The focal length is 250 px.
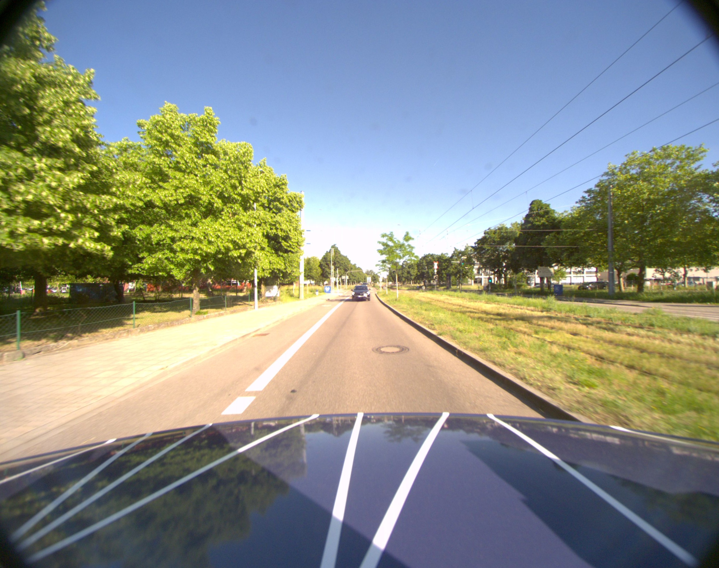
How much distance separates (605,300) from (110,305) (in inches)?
1725

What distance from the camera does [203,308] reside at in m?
15.2

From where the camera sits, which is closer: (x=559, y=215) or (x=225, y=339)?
(x=225, y=339)

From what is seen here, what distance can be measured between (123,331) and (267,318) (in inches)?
206

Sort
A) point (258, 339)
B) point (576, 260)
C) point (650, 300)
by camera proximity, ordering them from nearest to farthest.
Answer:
point (258, 339)
point (650, 300)
point (576, 260)

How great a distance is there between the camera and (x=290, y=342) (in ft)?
25.3

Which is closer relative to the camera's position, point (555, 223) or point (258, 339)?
point (258, 339)

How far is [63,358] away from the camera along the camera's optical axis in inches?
228

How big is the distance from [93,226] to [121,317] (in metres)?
8.60

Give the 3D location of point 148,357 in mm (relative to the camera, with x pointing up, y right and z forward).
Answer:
(-1655, -4962, 5898)

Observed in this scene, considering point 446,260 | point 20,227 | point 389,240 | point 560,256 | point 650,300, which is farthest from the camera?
point 446,260

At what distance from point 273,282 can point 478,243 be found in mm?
44545

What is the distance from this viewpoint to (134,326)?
9.51 metres

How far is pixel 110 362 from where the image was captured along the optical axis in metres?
5.50

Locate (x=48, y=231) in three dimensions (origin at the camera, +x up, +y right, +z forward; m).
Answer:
(1.00, -5.70, 4.61)

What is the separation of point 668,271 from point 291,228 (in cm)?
3226

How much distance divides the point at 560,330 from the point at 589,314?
4752 mm

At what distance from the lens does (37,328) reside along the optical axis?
9.07 meters

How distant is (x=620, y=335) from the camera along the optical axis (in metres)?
8.21

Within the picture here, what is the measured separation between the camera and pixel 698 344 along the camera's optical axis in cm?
713

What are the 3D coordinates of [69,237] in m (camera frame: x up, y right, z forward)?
(1.01, -5.99, 5.18)

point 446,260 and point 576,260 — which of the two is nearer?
point 576,260

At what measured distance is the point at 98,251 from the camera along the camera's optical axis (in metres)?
5.63
